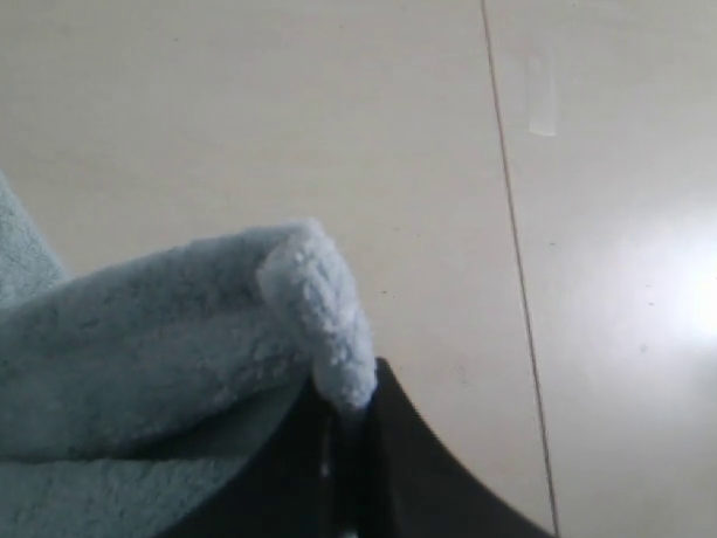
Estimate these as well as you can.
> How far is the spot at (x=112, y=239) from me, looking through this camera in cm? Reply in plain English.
The distance from the camera to the spot at (x=112, y=239) comes out to 31.5 cm.
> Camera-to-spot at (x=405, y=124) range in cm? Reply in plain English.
From where the picture was taken, the spot at (x=405, y=124) is about 42.1 cm away.
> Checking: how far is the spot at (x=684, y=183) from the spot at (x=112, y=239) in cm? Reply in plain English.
A straight line from the spot at (x=684, y=183) to the spot at (x=112, y=239) would be 52.0 cm long.
